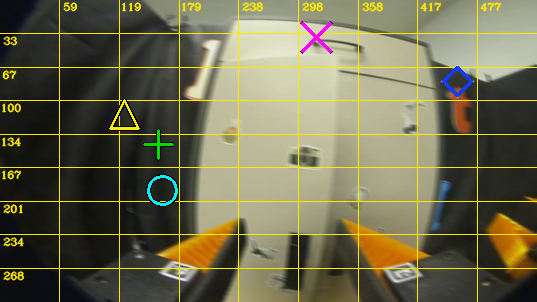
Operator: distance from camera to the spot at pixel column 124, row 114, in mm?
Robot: 610
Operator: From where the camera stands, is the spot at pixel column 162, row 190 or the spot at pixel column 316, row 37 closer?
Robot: spot at pixel column 316, row 37
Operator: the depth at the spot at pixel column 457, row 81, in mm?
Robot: 546
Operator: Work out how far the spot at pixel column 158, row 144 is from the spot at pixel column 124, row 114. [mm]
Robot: 191
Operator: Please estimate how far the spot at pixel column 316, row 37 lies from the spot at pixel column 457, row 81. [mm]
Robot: 749
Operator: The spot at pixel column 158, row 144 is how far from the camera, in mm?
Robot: 691
